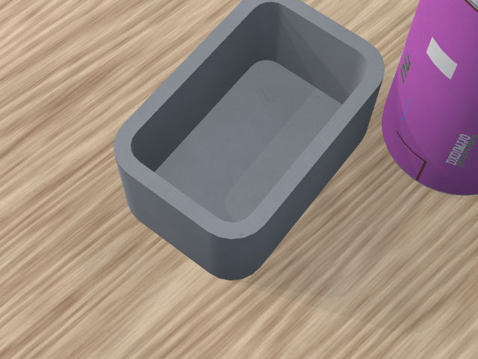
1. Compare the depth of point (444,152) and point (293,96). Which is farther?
point (293,96)
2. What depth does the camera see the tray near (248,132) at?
359mm
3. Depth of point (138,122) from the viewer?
312mm
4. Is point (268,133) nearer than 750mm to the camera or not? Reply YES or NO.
YES
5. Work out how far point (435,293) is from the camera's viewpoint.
331mm
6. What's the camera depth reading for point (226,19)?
334mm
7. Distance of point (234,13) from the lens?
335mm
